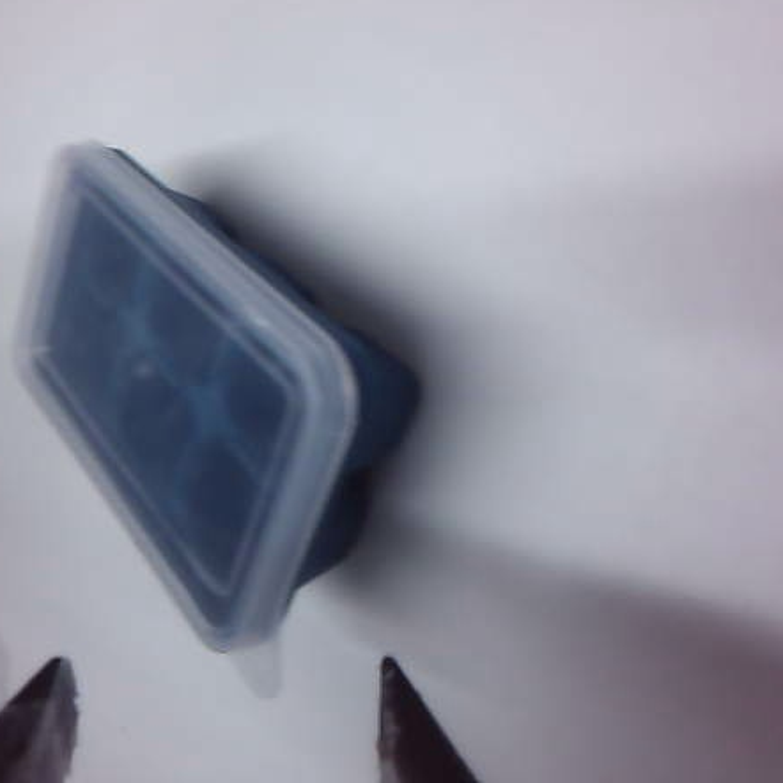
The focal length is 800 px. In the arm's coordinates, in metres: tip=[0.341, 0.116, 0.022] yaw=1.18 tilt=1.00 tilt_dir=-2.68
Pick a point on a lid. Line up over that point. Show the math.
Lid: at (199, 392)
Spot straight below the gripper: (570, 580)
Error right in the picture ≈ -0.065 m
Error up in the picture ≈ 0.033 m
Picture right, in the arm's axes = (cos(yaw), sin(yaw)) = (cos(1.18), sin(1.18)) = (0.381, 0.925)
Picture up, in the arm's axes = (-sin(yaw), cos(yaw)) = (-0.925, 0.381)
Move = error right × picture right + error up × picture up = -0.065 × (0.381, 0.925) + 0.033 × (-0.925, 0.381) = (-0.055, -0.048) m
New position = tip + move = (0.341, 0.116) + (-0.055, -0.048) = (0.286, 0.068) m
Distance to move = √((-0.055)² + (-0.048)²) = 0.073 m
Lined up to begin with (within 0.02 m)? 0.073 ≥ 0.02, so no
